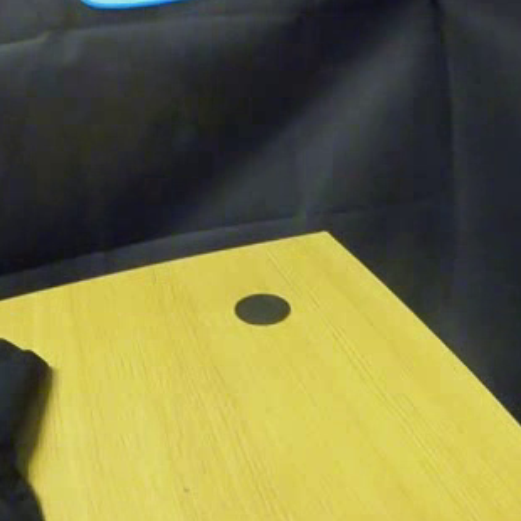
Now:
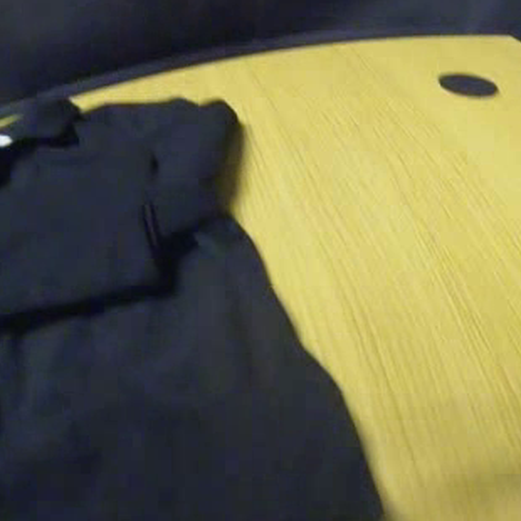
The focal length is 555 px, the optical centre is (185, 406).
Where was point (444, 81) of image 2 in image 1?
[240, 306]
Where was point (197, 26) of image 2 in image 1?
[36, 240]
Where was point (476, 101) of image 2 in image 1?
[263, 329]
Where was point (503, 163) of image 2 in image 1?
[271, 400]
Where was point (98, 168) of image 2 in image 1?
out of view
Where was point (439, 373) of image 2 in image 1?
out of view
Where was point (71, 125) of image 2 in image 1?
out of view
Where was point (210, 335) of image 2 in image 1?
out of view
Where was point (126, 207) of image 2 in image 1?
out of view
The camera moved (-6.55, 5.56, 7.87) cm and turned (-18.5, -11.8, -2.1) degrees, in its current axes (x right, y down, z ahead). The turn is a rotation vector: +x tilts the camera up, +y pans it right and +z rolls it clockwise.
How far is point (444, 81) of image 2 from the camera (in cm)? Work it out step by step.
In image 1: (240, 306)
Lens distortion: too large to triangulate
Depth by eye ≈ 38.5 cm
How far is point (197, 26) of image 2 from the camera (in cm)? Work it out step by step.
In image 1: (36, 240)
Lens distortion: too large to triangulate
Depth by eye ≈ 54.5 cm
